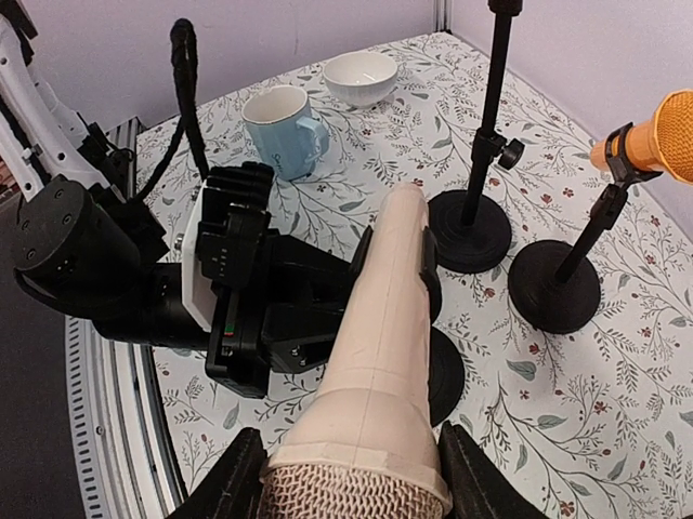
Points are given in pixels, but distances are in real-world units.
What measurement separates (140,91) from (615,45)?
859 mm

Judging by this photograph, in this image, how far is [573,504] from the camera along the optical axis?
0.24 meters

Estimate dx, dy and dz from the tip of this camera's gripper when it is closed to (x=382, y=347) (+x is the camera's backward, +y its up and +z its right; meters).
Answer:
(-0.014, 0.025, 0.009)

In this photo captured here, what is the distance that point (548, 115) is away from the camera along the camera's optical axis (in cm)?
52.6

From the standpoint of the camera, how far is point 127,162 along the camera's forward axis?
1.826ft

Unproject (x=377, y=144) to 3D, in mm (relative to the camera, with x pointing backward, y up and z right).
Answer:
(-515, 162, 42)

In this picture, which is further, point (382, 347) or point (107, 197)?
point (107, 197)

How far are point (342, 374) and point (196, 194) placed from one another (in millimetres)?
474

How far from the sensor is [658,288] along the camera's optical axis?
1.130 feet

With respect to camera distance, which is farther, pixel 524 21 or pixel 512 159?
pixel 524 21

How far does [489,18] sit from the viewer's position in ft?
1.99

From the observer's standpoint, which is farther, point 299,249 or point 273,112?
point 273,112

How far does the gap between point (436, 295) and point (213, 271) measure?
3.58 inches

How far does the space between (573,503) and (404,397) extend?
31.4cm

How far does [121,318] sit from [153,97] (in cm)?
64.2

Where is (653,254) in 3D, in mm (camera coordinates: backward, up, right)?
(-369, 3, 400)

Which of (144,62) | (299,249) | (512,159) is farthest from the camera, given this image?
(144,62)

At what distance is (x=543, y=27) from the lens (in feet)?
1.63

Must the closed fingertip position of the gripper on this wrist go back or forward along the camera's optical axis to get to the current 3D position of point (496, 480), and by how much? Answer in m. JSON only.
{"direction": "back", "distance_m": 0.030}

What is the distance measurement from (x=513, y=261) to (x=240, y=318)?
1.030 ft

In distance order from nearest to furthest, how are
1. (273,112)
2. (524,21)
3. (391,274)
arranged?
(391,274) → (273,112) → (524,21)

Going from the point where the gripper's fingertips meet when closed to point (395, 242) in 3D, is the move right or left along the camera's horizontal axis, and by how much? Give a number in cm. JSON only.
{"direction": "right", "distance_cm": 1.9}

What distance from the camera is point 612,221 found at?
0.801 feet

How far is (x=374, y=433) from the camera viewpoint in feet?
0.26

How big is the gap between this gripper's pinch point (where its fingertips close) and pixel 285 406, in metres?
0.26

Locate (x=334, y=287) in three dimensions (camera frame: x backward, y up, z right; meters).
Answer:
(-0.200, -0.016, -0.008)

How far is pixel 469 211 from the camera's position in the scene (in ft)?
1.24
